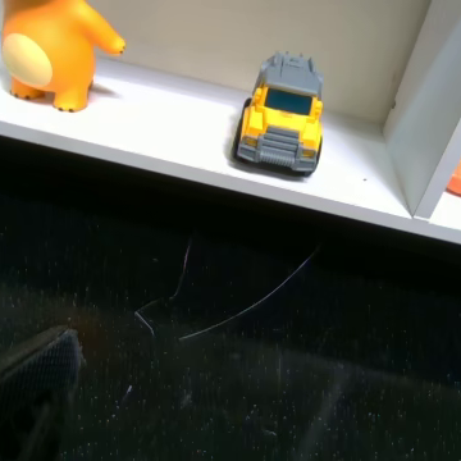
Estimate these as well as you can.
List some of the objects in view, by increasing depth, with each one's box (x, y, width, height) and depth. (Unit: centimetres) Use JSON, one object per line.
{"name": "yellow toy truck", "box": [233, 53, 91, 124], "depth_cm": 28.4}
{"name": "orange toy figure", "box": [3, 0, 122, 111], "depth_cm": 29.5}

